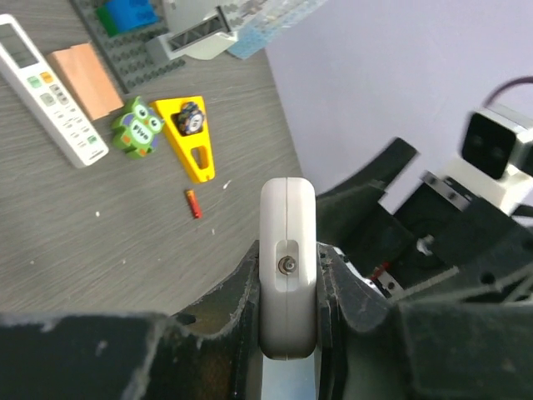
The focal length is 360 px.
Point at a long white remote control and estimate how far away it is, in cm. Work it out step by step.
Pixel: (1, 37)
Edges: (22, 101), (55, 76)
Size in pixels = sqrt((55 - 22)^2 + (101 - 76)^2) = 41 px
Real size ≈ 3.9 cm
Distance = focal length * real size / size in pixels = 360 * 3.9 / 41 = 34.2 cm
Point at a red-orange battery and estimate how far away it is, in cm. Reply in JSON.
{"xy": [191, 200], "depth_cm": 51.7}
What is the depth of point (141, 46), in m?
0.47
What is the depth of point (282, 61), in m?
0.83
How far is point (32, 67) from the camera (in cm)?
34.1
